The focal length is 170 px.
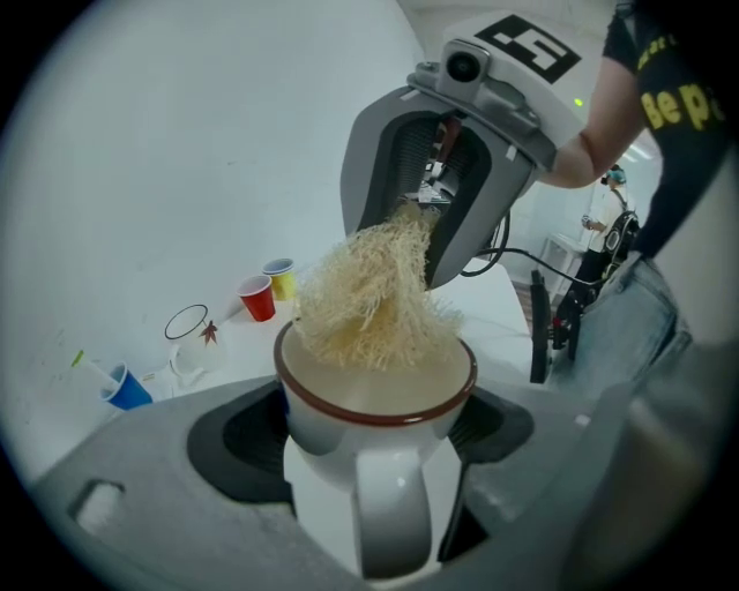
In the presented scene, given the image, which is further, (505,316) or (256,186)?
(505,316)

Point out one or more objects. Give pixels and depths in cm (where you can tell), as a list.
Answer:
- straw-coloured scrubber (371, 301)
- brown-rimmed white cup (345, 451): 6.4 cm

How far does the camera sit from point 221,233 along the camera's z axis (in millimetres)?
280

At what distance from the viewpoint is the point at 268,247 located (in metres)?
0.398

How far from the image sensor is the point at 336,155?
1.659 feet

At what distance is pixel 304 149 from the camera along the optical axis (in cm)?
38.9

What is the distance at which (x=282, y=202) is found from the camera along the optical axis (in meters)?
0.393

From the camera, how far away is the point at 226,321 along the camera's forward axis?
1.071 ft

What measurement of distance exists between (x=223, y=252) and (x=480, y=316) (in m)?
0.591

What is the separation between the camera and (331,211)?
0.582 meters

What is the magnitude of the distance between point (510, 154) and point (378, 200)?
79 mm

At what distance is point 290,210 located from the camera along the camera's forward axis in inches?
16.73

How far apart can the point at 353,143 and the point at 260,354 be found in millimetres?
324

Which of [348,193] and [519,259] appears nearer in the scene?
[348,193]

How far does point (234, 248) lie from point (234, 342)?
0.199m

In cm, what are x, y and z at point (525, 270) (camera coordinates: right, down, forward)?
(231.5, -30.2, 208.9)

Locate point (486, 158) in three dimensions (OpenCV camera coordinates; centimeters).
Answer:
(5.9, -6.7, 6.6)

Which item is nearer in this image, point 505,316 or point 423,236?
point 423,236
